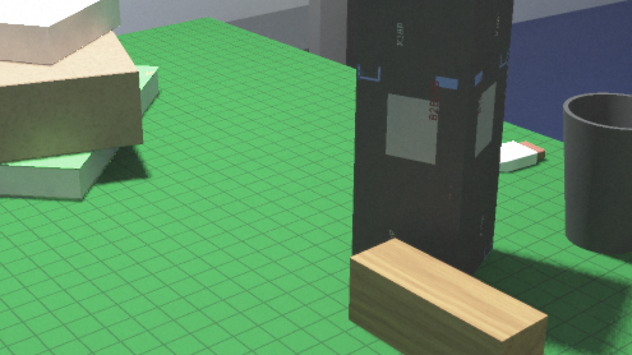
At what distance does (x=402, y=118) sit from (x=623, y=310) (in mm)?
171

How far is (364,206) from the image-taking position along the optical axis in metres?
0.585

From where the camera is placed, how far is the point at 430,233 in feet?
1.871

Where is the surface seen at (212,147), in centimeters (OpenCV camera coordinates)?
(-8.6, -2.5, 79.1)

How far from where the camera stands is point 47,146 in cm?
70.1

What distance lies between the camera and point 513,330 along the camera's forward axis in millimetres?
481

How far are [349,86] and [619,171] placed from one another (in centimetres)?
37.3

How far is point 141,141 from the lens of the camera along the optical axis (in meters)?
0.726

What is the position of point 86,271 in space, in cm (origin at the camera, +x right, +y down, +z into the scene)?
(-14.6, 6.0, 60.5)

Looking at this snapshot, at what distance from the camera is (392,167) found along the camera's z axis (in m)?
0.566

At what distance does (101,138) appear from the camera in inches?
28.10

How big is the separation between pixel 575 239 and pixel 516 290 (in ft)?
0.250

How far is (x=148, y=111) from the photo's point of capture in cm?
86.6

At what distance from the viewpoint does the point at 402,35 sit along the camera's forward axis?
1.743 ft

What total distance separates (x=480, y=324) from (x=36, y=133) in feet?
1.213

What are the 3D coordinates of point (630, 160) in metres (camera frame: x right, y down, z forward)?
(0.191, -0.011, 0.600)
